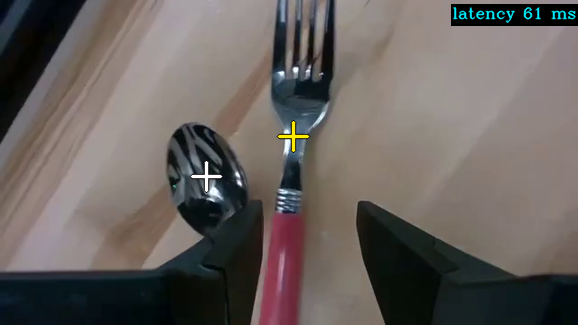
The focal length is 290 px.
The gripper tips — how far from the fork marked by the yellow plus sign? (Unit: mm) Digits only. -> 35
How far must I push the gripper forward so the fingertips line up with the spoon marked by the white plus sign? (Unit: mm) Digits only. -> 11
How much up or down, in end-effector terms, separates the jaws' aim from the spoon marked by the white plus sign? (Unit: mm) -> 11 up
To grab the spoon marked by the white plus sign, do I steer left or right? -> left
